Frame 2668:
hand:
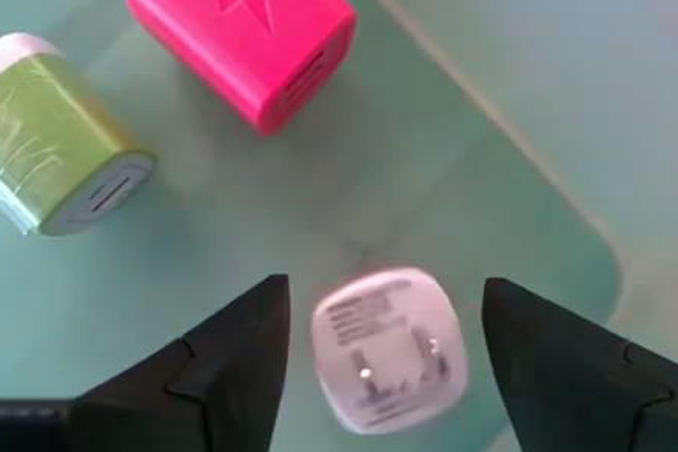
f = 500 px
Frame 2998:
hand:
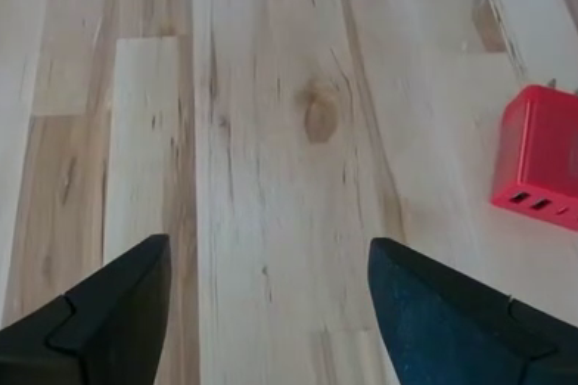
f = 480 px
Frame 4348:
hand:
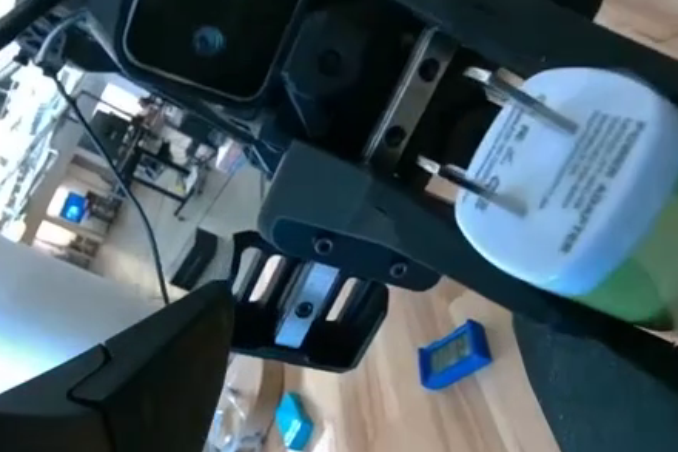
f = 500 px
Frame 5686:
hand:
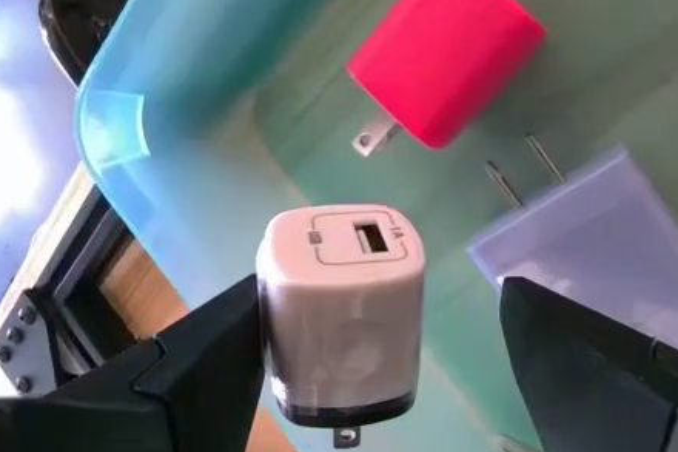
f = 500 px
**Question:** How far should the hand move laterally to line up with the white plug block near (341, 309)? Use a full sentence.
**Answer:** Lining my fingers up with the white plug block near (341, 309) takes a sideways move of 1.0 cm to the left.

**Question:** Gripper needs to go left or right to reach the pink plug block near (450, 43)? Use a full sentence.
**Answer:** Compared with the jaws, the pink plug block near (450, 43) is off to the right.

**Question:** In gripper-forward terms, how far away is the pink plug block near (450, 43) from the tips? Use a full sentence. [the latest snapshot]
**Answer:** The pink plug block near (450, 43) lies ahead of the gripper tips, along the gripper axis, by 3.1 cm.

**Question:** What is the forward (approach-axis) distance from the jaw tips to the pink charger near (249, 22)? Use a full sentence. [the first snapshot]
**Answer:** Along the gripper's pointing direction, the pink charger near (249, 22) lies ahead of the fingertips by 2.1 cm.

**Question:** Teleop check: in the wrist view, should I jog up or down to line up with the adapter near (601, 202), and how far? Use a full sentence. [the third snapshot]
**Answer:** In the wrist camera image, the vertical offset of the adapter near (601, 202) from the gripper's pointing line is 3.7 cm up.

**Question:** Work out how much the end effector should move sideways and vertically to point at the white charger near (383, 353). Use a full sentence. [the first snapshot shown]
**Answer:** The planar move that aligns the end effector with the white charger near (383, 353) is 0.1 cm to the left and 0.6 cm down.

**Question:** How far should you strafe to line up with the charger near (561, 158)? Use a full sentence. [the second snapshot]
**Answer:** I need to move sideways to line up with the charger near (561, 158), and the move is 14.0 cm to the right.

